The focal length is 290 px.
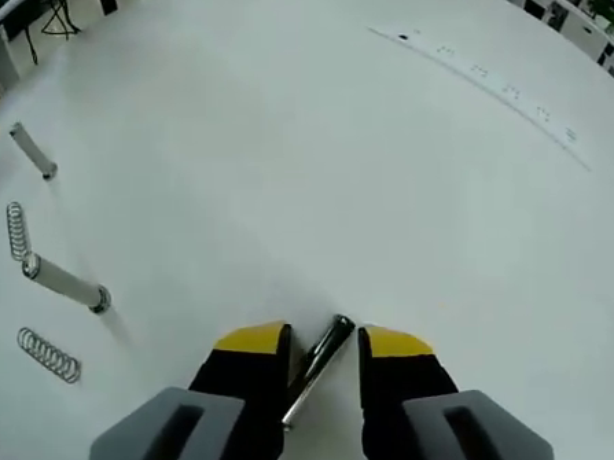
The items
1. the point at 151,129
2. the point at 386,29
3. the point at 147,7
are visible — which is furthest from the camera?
the point at 147,7

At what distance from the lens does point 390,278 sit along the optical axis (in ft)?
0.472

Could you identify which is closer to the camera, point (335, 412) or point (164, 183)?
point (335, 412)

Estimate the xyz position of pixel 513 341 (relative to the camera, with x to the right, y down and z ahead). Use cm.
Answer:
(11.4, 6.7, 12.6)

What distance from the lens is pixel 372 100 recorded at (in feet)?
0.666

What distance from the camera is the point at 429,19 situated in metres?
0.294

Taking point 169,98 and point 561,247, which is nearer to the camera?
point 561,247

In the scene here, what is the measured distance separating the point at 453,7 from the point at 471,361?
0.522 m

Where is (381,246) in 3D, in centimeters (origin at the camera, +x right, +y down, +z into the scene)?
(3.9, 0.9, 15.1)

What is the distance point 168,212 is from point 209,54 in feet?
0.582

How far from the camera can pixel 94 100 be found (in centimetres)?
20.8

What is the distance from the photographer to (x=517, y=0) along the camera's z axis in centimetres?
56.5

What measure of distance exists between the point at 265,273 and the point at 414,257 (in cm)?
7.8

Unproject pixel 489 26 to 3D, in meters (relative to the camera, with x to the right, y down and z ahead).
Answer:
(0.300, -0.324, 0.317)

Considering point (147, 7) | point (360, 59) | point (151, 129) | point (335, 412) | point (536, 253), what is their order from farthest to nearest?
point (147, 7) → point (360, 59) → point (151, 129) → point (536, 253) → point (335, 412)

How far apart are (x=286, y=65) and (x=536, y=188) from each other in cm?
23.3

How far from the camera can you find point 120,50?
0.253 metres

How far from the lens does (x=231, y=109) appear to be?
0.643 feet

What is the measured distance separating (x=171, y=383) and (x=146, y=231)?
0.086 m

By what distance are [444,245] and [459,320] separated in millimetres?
44

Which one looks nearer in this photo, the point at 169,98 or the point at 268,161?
the point at 268,161

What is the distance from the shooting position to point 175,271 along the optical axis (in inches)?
5.61

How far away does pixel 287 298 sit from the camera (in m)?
0.139
